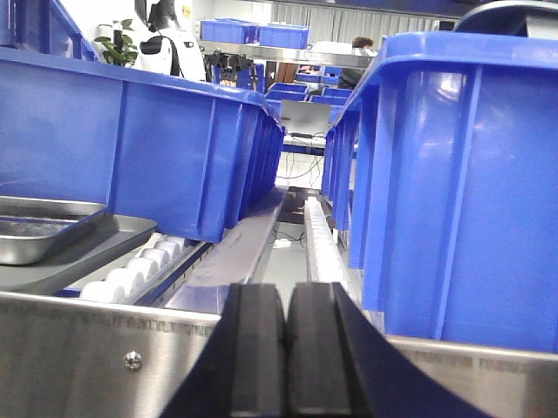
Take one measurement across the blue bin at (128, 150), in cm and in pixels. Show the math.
Actual size ≈ 15.7 cm
Endpoints: (117, 212), (144, 71)
Size in pixels = sqrt((144 - 117)^2 + (212 - 71)^2) = 144 px
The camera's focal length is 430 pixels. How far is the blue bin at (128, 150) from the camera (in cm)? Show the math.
Depth = focal length * actual size / size in pixels = 430 * 15.7 / 144 = 46.9 cm
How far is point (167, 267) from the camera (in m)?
0.412
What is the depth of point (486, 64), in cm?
20.9
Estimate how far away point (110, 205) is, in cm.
47.5
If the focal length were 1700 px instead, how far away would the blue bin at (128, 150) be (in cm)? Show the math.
Depth = focal length * actual size / size in pixels = 1700 * 15.7 / 144 = 185.3 cm
